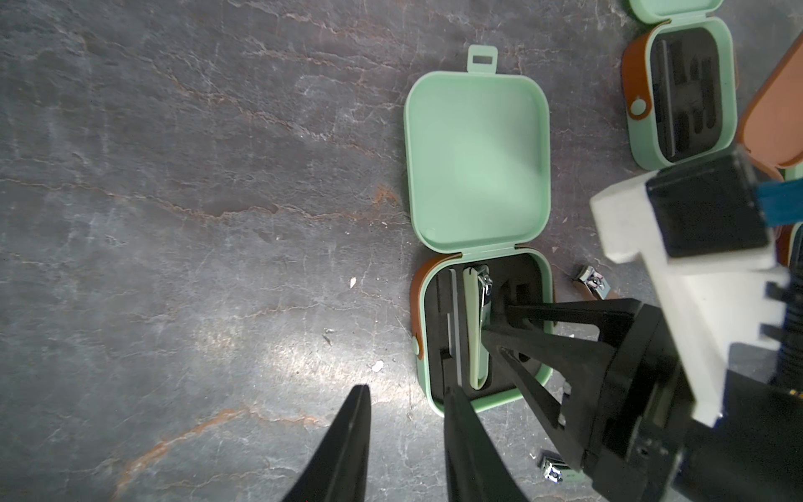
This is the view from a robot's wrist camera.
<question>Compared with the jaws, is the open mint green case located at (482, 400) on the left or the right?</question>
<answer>Right.</answer>
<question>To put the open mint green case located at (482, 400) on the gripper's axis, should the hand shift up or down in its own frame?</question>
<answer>Down.</answer>
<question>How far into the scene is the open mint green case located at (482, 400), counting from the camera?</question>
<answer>0.211 m.</answer>
